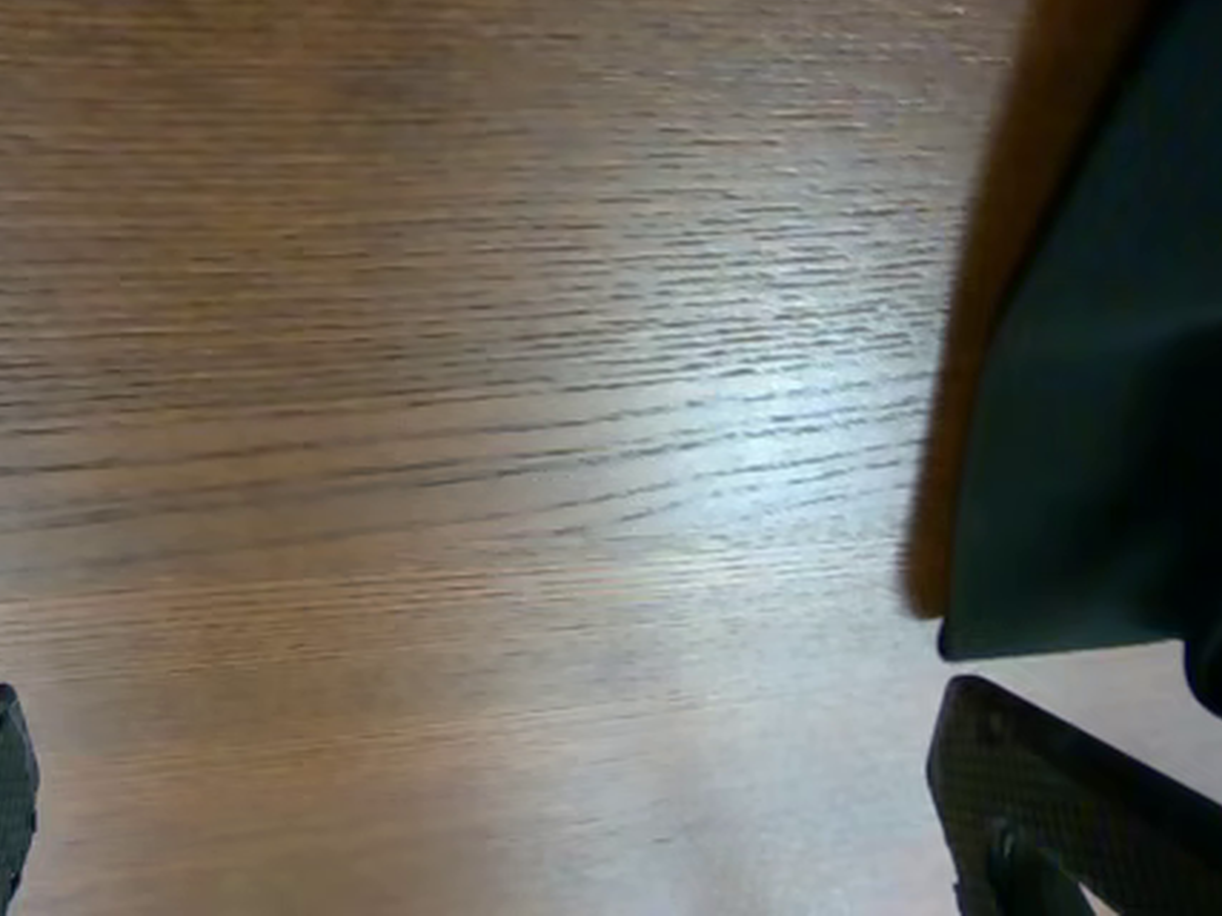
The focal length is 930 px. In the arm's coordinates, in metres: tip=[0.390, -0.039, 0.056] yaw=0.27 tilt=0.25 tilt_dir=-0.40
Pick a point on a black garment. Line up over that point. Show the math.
Black garment: pixel (1183, 470)
Going straight down, the gripper lands at: (401, 376)
Error right in the picture ≈ 0.157 m
Error up in the picture ≈ -0.035 m
Picture right, in the arm's axes = (cos(yaw), sin(yaw)) = (cos(0.27), sin(0.27)) = (0.964, 0.267)
Picture up, in the arm's axes = (-sin(yaw), cos(yaw)) = (-0.267, 0.964)
Move = error right · picture right + error up · picture up = 0.157 · (0.964, 0.267) + (-0.035) · (-0.267, 0.964) = (0.161, 0.008) m
Goal = tip + move = (0.390, -0.039) + (0.161, 0.008) = (0.551, -0.031) m
Distance to move = √(0.161² + 0.008²) = 0.161 m
Lined up before the move (within 0.02 m)? 0.161 ≥ 0.02, so no
